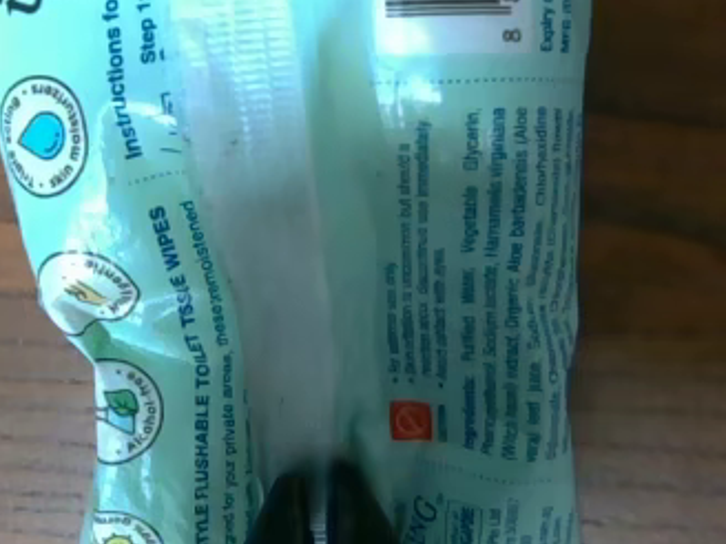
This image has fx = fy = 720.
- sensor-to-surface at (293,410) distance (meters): 0.10
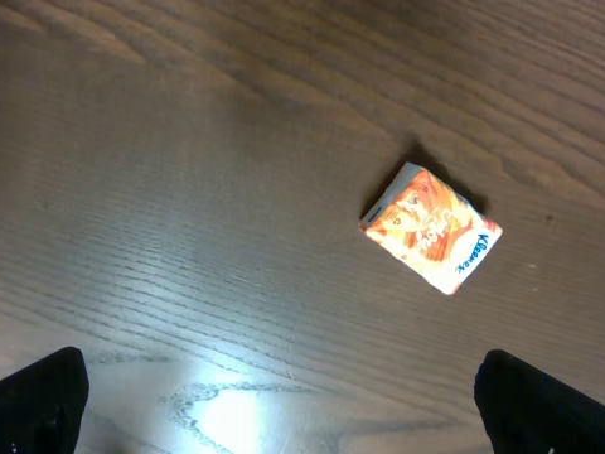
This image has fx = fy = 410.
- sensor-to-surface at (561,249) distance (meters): 0.30
